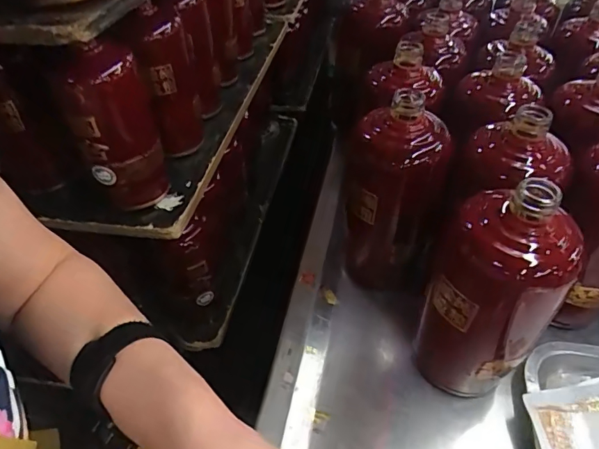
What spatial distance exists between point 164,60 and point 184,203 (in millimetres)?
155

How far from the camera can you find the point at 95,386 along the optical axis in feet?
0.927

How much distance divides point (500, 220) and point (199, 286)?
39.1 cm

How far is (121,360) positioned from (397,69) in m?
0.330

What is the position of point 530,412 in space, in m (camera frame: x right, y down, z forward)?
(0.175, 0.143, 0.343)

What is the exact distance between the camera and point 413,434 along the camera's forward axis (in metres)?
0.350

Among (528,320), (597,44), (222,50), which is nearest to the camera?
(528,320)

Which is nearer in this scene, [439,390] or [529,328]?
[529,328]

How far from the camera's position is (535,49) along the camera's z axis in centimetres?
47.2

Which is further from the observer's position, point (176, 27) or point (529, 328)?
point (176, 27)

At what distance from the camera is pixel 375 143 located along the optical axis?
357mm

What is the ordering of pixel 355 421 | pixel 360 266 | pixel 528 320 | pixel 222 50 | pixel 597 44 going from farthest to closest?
pixel 222 50, pixel 597 44, pixel 360 266, pixel 355 421, pixel 528 320

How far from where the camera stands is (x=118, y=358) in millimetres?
275

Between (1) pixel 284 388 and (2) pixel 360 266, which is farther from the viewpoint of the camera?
(2) pixel 360 266

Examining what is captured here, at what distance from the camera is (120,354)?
0.902 feet

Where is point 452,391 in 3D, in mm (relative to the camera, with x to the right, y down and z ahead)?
(125, 137, 370)

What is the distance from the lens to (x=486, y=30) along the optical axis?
565 millimetres

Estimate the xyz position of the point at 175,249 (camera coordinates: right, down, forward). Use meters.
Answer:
(-0.148, 0.030, 0.538)

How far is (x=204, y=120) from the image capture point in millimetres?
605

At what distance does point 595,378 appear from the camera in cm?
37.5

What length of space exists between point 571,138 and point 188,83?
400mm

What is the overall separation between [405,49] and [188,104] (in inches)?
10.27

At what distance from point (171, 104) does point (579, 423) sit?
0.501m
